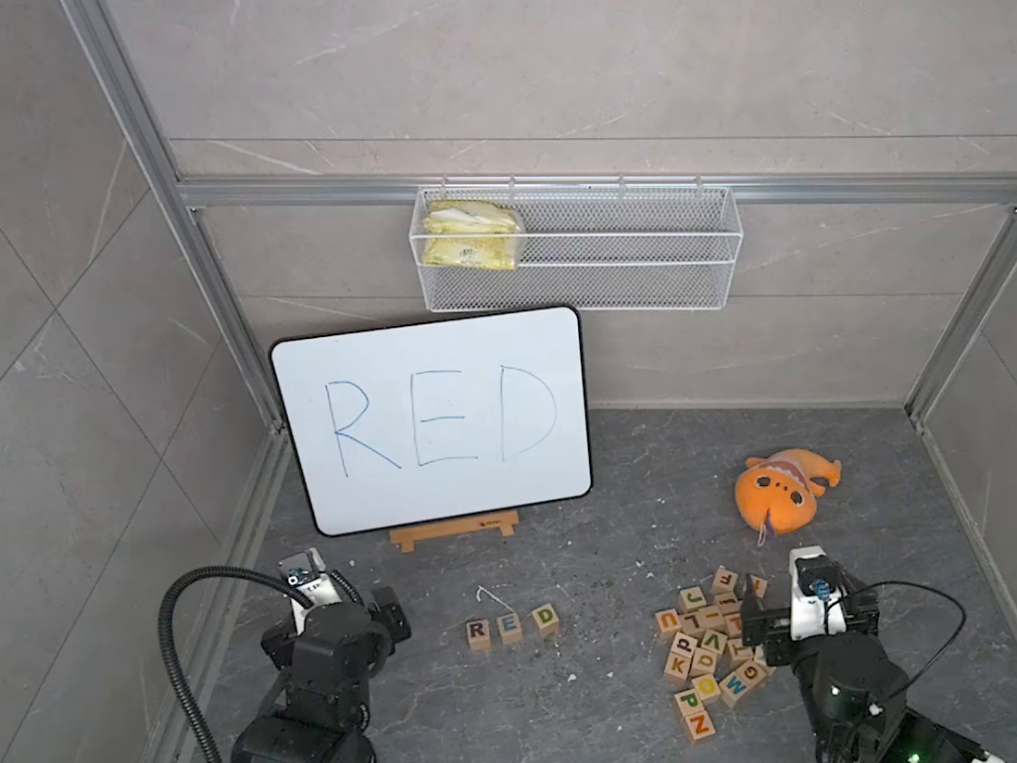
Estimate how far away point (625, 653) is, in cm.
93.8
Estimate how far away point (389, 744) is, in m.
0.86
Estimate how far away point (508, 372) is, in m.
0.95
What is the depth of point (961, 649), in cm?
93.9
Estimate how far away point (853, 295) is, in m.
1.09
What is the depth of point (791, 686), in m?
0.91
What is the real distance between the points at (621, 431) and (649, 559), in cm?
27.1
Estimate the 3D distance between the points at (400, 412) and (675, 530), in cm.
46.0
